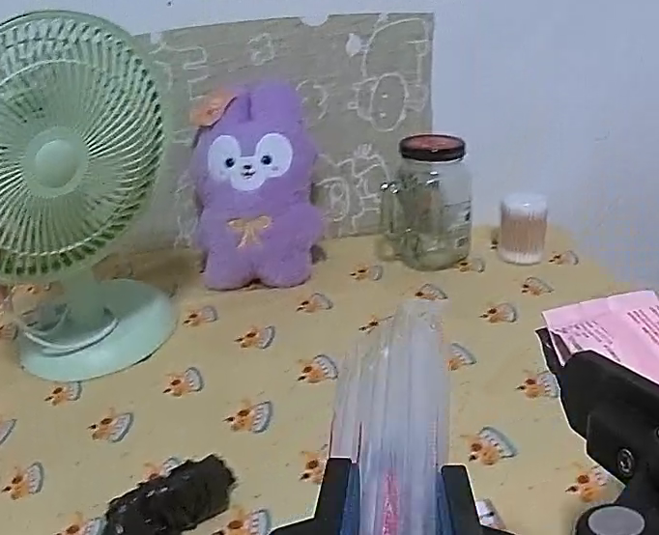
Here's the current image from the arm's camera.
the camera and the spot at pixel (260,496) less than 500 millimeters apart? (Y/N)
Y.

How much extra depth does the spot at pixel (321,275) have over the spot at pixel (479,453), in millimeters? Leave out the unit.
275

I need to know: is the spot at pixel (355,271) over 1000 millimeters from the camera? (Y/N)
N.

Estimate depth: the spot at pixel (386,132). Measure in millimeters. Leave out the unit.
716

Distance of the spot at pixel (508,53) from the lens, in millimeters? Leave out the unit.
687

From the camera, how far is the spot at pixel (548,136), in millimeters? Leave out the unit.
737

